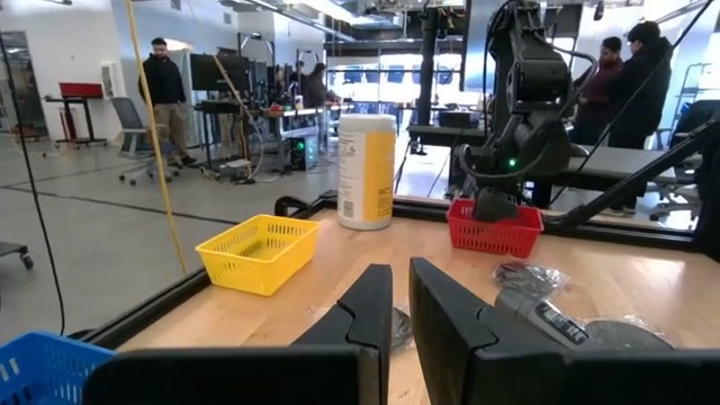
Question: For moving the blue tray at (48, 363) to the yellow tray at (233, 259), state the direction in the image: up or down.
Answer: up

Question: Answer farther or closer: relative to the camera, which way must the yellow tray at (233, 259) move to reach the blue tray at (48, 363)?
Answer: closer

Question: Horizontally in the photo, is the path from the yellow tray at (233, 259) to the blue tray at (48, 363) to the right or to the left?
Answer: left

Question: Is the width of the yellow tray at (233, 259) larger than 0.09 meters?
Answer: yes

